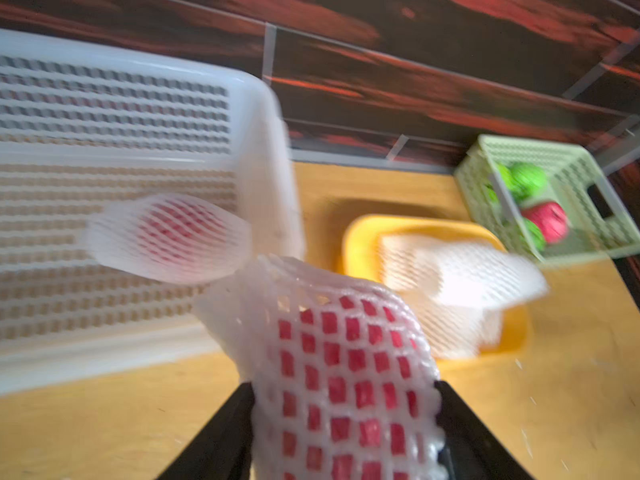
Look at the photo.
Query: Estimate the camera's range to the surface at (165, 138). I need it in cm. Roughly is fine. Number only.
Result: 32
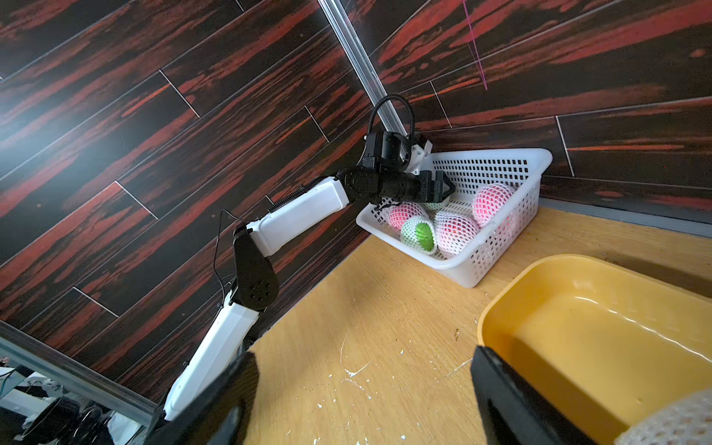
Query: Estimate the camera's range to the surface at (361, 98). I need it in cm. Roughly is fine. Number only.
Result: 74
